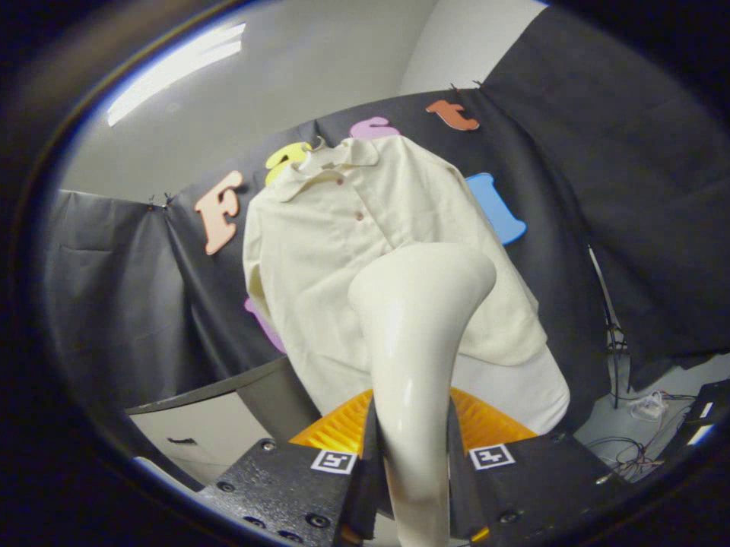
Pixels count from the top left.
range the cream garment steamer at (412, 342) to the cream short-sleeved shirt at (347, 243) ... 0.310 m
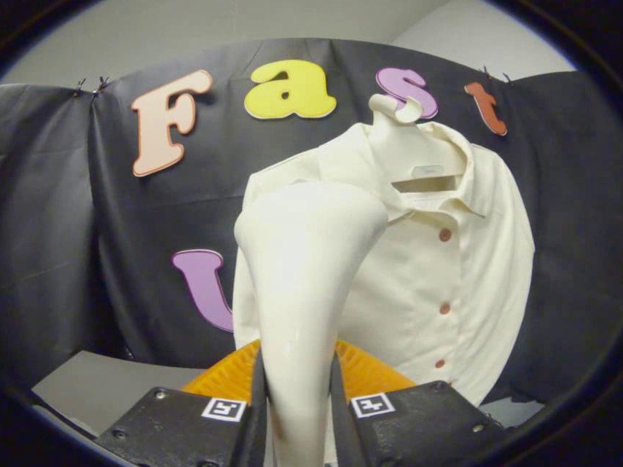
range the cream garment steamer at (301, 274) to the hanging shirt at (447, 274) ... 0.190 m
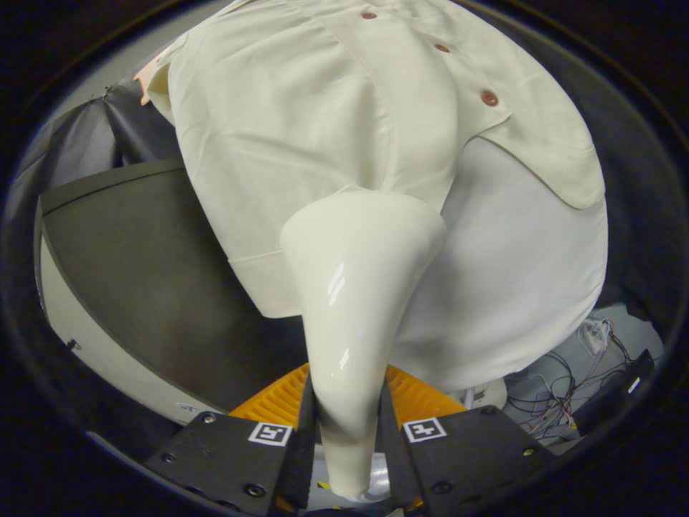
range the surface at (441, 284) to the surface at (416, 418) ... 0.128 m
